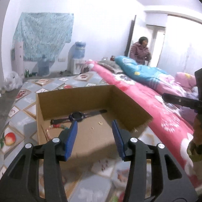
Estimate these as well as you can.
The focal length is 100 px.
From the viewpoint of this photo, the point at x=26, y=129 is 9.7 inches away.
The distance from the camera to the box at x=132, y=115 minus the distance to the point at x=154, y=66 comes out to -87.6 inches.
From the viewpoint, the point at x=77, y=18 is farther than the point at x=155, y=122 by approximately 42.8 inches.
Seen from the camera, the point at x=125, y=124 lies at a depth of 14.6 inches.
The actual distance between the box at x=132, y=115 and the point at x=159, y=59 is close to 113.8 inches.
